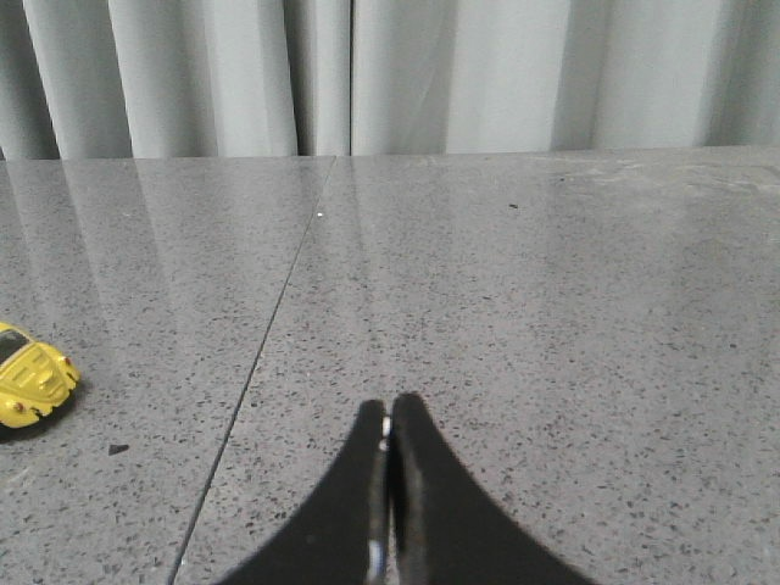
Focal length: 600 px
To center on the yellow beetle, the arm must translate left.
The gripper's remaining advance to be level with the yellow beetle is 12 centimetres.
